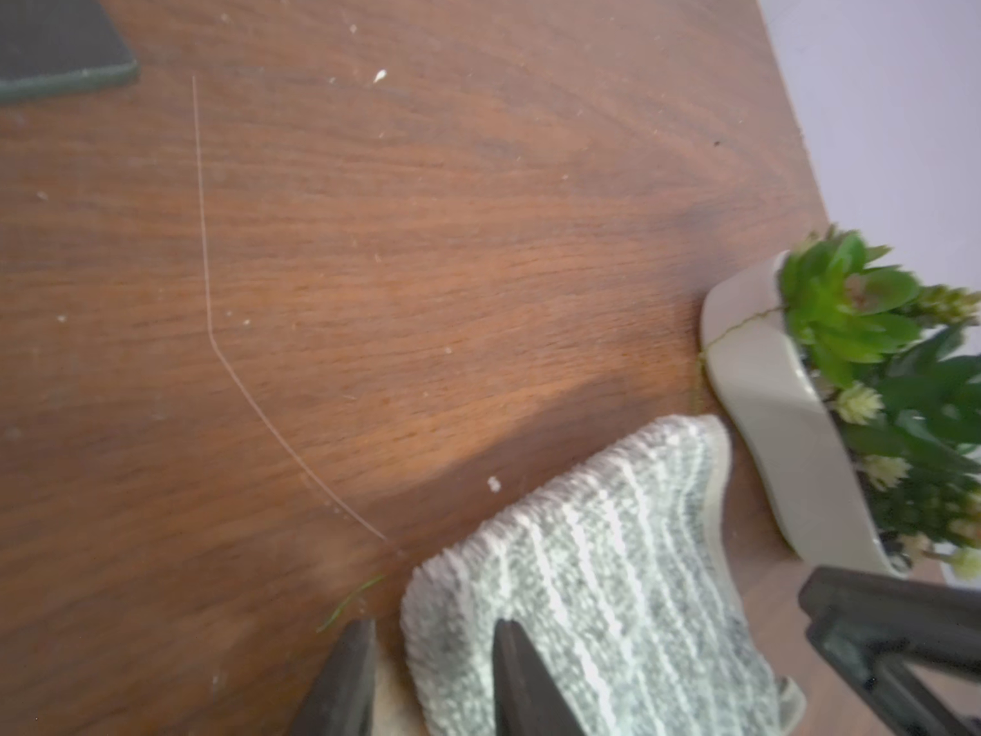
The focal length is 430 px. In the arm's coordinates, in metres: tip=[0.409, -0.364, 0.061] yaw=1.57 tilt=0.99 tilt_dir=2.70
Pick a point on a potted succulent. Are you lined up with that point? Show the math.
Potted succulent: at (865, 412)
Where the gripper would land if it went straight down: (365, 600)
Error right in the picture ≈ 0.195 m
Error up in the picture ≈ 0.063 m
Picture right, in the arm's axes = (cos(yaw), sin(yaw)) = (cos(1.57), sin(1.57)) = (0.001, 1.000)
Picture up, in the arm's axes = (-sin(yaw), cos(yaw)) = (-1.000, 0.001)
Move = error right × picture right + error up × picture up = 0.195 × (0.001, 1.000) + 0.063 × (-1.000, 0.001) = (-0.063, 0.195) m
Goal = tip + move = (0.409, -0.364) + (-0.063, 0.195) = (0.346, -0.169) m
Distance to move = √((-0.063)² + 0.195²) = 0.205 m
Lined up (within 0.02 m)? 0.205 ≥ 0.02, so no
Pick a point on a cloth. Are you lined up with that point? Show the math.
Cloth: at (599, 562)
Where the gripper would land if it went straight down: (365, 600)
Error right in the picture ≈ 0.067 m
Error up in the picture ≈ 0.009 m
Picture right, in the arm's axes = (cos(yaw), sin(yaw)) = (cos(1.57), sin(1.57)) = (0.001, 1.000)
Picture up, in the arm's axes = (-sin(yaw), cos(yaw)) = (-1.000, 0.001)
Move = error right × picture right + error up × picture up = 0.067 × (0.001, 1.000) + 0.009 × (-1.000, 0.001) = (-0.009, 0.067) m
Goal = tip + move = (0.409, -0.364) + (-0.009, 0.067) = (0.400, -0.297) m
Distance to move = √((-0.009)² + 0.067²) = 0.068 m
Lined up (within 0.02 m)? 0.068 ≥ 0.02, so no
